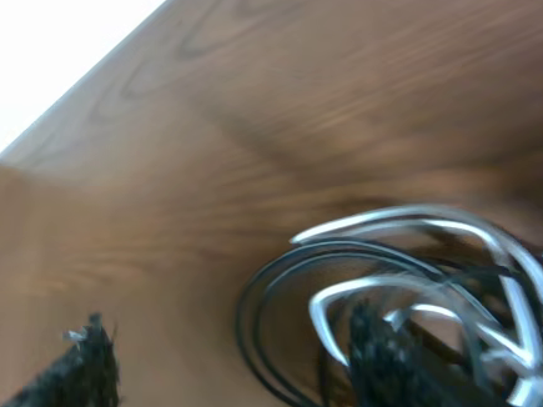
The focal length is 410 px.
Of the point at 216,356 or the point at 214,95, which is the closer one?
the point at 216,356

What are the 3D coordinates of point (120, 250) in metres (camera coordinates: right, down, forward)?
(-0.164, 0.051, 0.424)

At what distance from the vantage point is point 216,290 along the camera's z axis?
12.65 inches

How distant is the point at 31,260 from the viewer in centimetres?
57.5

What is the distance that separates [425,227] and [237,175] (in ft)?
0.51

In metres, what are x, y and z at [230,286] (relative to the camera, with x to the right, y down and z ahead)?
(-0.032, 0.064, 0.312)

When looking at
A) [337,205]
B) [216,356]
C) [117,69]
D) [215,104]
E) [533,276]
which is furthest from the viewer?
[117,69]

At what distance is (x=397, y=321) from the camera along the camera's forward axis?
0.23m

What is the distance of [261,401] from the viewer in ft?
0.89

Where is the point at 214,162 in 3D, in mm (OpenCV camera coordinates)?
(-52, -36, 361)

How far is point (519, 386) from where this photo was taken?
184mm

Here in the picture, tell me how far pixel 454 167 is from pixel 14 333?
611 mm

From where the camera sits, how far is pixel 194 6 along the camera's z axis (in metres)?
0.45

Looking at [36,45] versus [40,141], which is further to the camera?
[40,141]

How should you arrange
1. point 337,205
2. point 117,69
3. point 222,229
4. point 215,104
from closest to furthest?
point 337,205 → point 222,229 → point 215,104 → point 117,69

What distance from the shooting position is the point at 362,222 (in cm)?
25.9

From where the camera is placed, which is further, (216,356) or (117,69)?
(117,69)

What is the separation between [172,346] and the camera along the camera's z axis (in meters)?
0.34

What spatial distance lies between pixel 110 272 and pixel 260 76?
0.26 metres

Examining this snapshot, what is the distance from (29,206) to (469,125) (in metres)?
0.65

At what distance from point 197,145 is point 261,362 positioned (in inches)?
8.07

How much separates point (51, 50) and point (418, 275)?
23.30 inches

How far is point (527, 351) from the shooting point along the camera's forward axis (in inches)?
7.13
